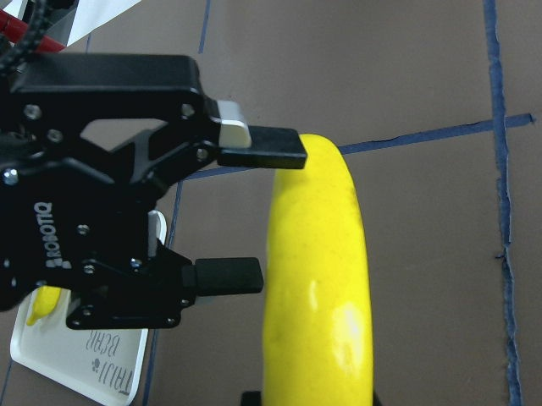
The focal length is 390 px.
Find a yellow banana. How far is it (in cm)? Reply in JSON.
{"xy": [317, 325], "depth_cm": 12.4}
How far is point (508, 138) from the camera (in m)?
0.320
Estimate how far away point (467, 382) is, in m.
0.294
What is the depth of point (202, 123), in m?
0.150
